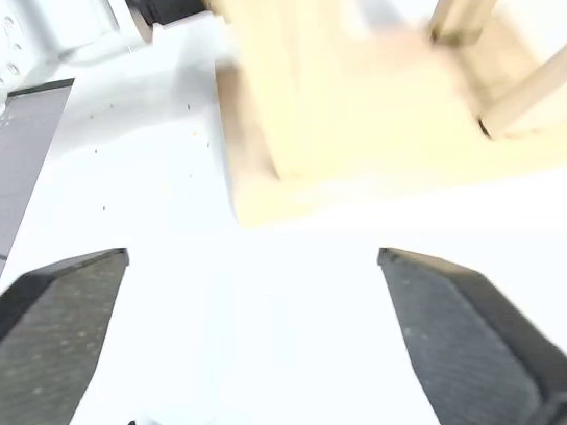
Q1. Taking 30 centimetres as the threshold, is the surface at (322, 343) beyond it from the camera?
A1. Nope

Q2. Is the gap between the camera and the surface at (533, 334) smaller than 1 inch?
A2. Nope

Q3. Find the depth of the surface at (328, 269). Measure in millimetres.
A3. Depth: 194 millimetres.

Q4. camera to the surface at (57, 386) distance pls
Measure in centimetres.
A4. The camera is 6.2 centimetres from the surface at (57, 386).

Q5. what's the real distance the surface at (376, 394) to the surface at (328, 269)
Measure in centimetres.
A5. They're about 7.1 centimetres apart.

